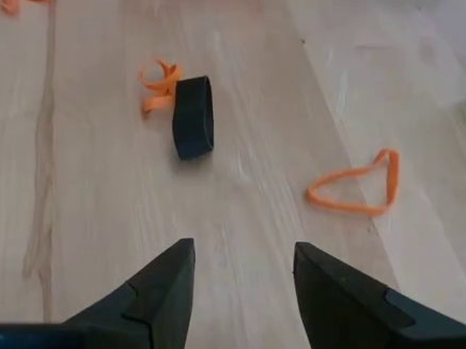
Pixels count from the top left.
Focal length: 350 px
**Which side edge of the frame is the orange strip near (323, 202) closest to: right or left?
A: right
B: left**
A

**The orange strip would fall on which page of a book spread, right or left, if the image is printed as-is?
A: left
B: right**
B

